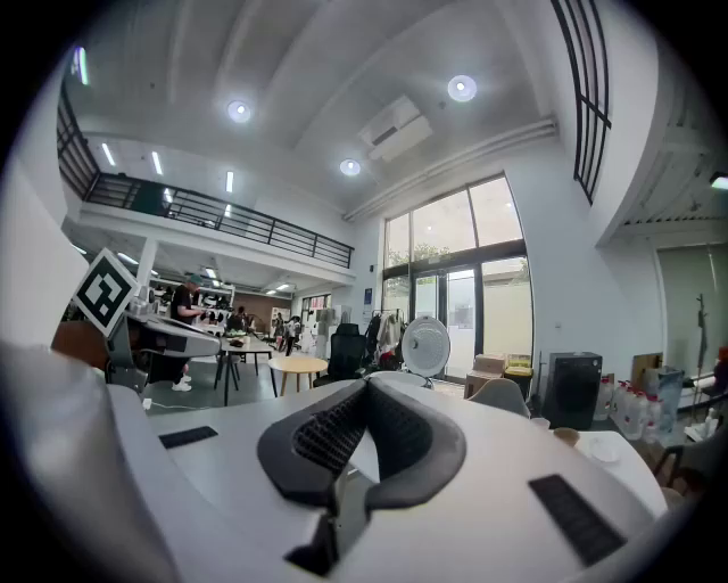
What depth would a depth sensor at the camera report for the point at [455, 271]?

Approx. 4.01 metres.

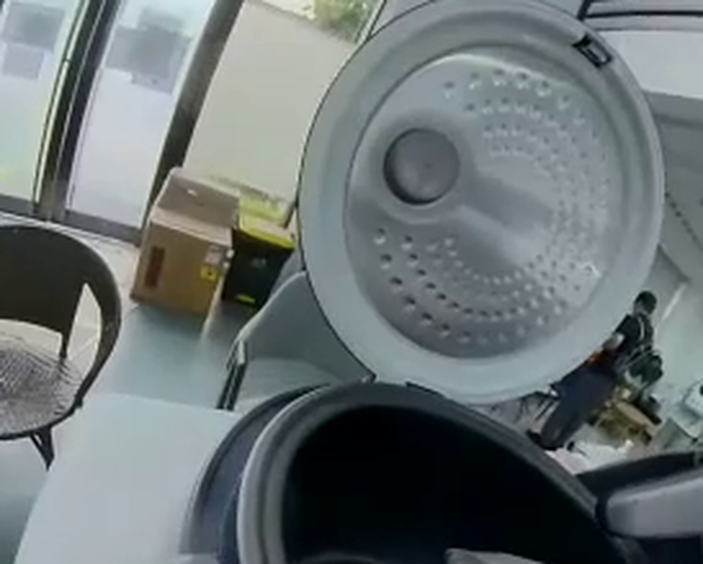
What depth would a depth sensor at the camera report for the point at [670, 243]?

Approx. 4.95 metres.

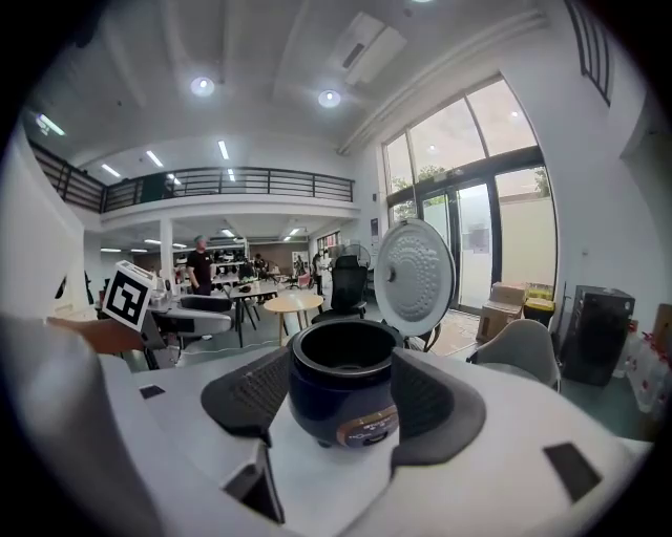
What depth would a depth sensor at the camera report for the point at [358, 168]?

Approx. 5.42 metres.

